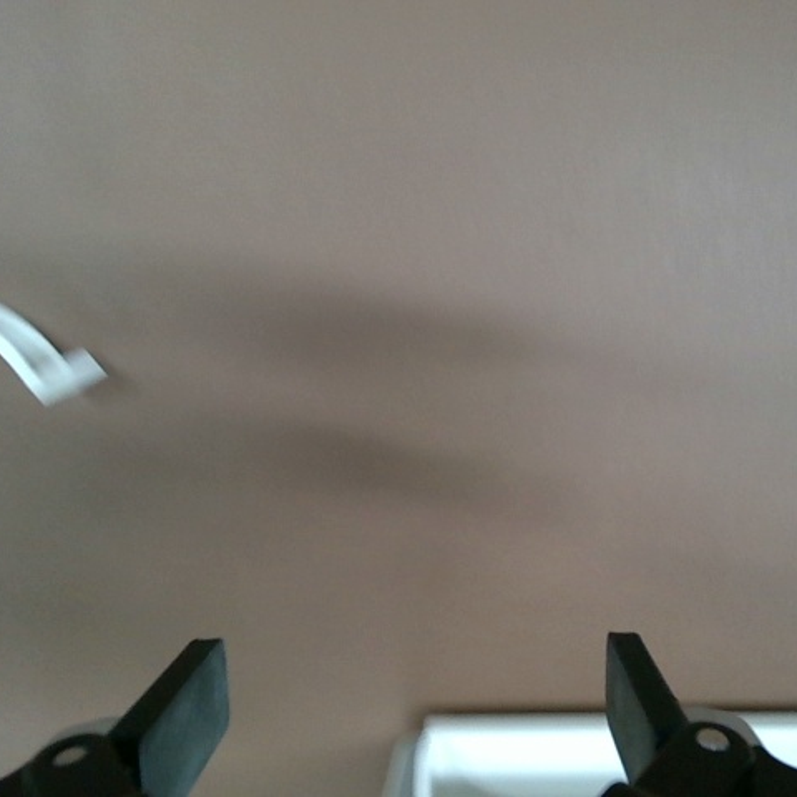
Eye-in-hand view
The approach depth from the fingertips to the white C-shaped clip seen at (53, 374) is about 18.3 cm.
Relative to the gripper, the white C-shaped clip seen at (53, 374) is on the left.
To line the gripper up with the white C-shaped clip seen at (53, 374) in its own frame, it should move 20.7 cm left and 6.3 cm up.
